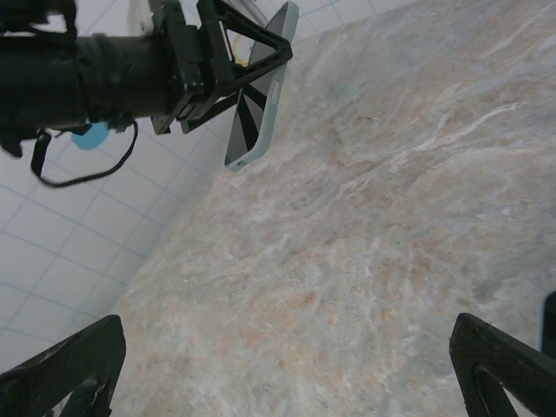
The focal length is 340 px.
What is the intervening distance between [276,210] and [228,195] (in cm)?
13.6

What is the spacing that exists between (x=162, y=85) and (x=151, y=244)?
517 millimetres

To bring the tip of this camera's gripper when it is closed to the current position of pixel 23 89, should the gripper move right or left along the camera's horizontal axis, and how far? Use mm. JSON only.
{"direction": "left", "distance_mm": 150}

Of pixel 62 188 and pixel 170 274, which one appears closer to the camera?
pixel 170 274

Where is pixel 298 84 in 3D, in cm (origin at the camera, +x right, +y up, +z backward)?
(2.9, 21.4, -58.4)

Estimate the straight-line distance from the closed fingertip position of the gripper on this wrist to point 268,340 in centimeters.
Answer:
24.5

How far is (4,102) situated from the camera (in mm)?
189

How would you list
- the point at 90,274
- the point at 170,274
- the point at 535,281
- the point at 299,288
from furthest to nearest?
1. the point at 90,274
2. the point at 170,274
3. the point at 299,288
4. the point at 535,281

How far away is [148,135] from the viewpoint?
2.124ft

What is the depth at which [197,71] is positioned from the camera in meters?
0.222

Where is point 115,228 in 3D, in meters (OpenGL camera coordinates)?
(-0.317, -0.036, -0.646)

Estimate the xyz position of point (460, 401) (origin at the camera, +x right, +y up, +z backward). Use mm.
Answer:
(105, -114, -198)

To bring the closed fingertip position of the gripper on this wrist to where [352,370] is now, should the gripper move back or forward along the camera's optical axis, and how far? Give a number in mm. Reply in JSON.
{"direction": "forward", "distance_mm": 157}

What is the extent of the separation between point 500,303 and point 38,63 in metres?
0.315

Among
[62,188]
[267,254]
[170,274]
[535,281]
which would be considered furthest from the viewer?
[62,188]

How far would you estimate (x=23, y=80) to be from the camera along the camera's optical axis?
0.192m

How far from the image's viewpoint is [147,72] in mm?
226

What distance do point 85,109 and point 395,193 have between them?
256 mm

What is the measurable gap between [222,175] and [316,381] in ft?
1.316

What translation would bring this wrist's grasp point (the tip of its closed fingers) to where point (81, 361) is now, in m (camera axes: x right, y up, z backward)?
(-0.047, 0.000, 0.020)

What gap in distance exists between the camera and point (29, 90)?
19.4cm

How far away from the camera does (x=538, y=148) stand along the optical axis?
24.7cm

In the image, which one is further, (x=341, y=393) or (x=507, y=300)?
(x=341, y=393)

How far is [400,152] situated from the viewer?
338mm

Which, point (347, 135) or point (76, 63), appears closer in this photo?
point (76, 63)

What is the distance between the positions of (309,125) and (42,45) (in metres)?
0.340

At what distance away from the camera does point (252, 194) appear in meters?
0.489
